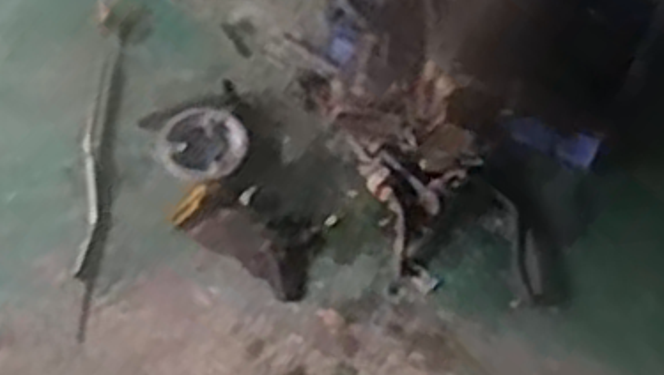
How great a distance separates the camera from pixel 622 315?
5.072 ft

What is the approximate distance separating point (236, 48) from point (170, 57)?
0.312ft

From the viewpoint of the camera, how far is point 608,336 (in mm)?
1545

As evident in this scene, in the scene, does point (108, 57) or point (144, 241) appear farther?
point (108, 57)

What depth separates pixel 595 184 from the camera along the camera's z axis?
1591mm

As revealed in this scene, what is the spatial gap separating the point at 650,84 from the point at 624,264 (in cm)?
26.7

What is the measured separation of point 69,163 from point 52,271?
0.170m

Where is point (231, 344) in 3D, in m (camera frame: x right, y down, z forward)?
(-0.126, 0.196, 1.462)

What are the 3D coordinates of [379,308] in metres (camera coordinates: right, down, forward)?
(0.062, 0.157, 1.521)

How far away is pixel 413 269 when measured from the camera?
5.066 ft

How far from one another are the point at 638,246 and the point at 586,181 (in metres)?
0.112

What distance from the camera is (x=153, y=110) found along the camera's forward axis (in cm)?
164.5

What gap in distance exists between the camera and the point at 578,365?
4.832ft

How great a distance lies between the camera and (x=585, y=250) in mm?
1585

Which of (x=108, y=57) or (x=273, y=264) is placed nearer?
(x=273, y=264)

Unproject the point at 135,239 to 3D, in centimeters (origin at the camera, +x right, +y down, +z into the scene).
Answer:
(-25.7, 6.8, 153.5)

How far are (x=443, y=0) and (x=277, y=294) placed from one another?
440mm

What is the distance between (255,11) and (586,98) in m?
0.505

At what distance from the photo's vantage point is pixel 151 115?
1.638 meters

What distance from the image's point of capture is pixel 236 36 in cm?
172.1

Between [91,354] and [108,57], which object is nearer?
[91,354]
